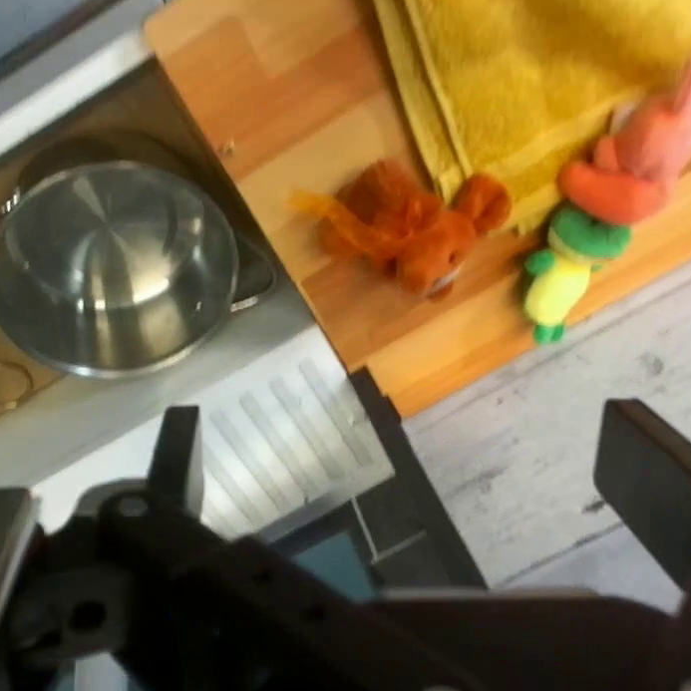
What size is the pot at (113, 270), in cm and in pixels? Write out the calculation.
Real size ~ 12.7 cm
Opposite edges: (21, 176), (183, 357)
Size in the image = sqrt((183 - 21)**2 + (357 - 176)**2) = 243 px
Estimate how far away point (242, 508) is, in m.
0.43
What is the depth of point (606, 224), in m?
0.34
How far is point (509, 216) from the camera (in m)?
0.35
